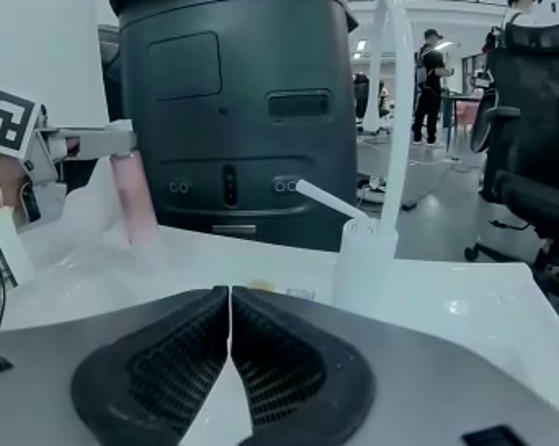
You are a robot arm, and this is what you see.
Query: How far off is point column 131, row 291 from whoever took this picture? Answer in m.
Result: Measured from the camera, point column 131, row 291 is 0.31 m away.
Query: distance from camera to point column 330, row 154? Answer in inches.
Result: The distance from the camera to point column 330, row 154 is 19 in.
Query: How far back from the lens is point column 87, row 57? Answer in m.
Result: Point column 87, row 57 lies at roughly 0.30 m from the camera.
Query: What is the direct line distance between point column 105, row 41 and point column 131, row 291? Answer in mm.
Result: Point column 131, row 291 lies at a distance from point column 105, row 41 of about 794 mm.
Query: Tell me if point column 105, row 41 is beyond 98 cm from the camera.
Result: no
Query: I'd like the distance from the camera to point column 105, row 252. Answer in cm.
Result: Looking through the camera, point column 105, row 252 is about 37 cm away.
